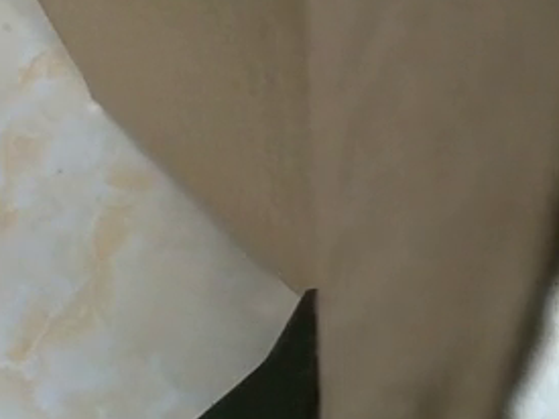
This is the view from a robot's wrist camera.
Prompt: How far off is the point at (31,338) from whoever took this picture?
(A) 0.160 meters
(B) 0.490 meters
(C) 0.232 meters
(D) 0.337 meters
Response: C

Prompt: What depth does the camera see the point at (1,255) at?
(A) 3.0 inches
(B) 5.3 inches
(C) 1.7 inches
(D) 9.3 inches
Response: D

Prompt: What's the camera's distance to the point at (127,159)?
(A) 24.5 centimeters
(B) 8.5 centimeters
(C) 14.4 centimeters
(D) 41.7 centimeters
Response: A

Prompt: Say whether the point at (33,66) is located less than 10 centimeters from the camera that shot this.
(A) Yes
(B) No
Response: B

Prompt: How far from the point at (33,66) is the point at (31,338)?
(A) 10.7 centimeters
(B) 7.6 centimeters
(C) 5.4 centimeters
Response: B

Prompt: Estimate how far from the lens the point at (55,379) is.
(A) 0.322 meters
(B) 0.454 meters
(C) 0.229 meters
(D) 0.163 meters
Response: C

